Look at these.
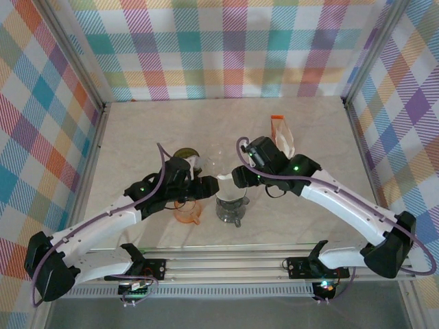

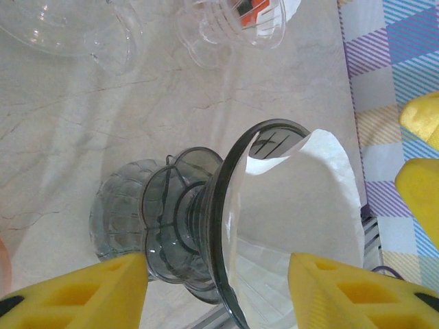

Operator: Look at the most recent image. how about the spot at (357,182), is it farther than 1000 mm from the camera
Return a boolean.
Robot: false
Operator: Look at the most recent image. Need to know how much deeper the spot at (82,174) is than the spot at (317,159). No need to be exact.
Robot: 84 mm
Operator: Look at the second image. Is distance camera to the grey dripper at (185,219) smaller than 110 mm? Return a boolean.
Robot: false
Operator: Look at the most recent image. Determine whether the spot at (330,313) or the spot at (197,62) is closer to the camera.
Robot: the spot at (330,313)
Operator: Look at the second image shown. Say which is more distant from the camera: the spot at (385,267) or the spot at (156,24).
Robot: the spot at (385,267)
